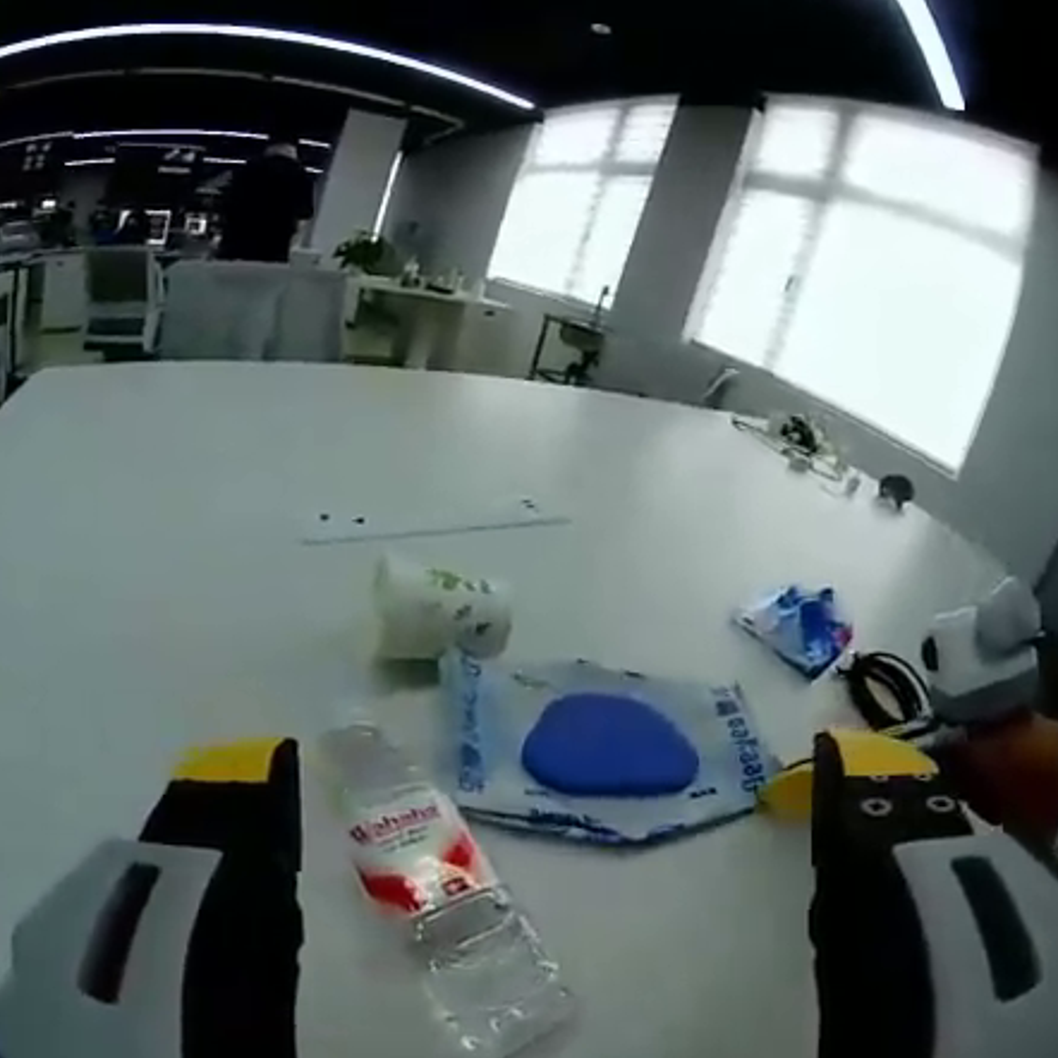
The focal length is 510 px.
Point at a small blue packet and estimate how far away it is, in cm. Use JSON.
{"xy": [795, 621], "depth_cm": 42.3}
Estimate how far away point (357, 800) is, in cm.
16.7
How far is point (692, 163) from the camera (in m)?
2.554
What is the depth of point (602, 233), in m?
3.284
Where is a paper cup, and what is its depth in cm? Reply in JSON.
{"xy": [434, 609], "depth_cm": 28.1}
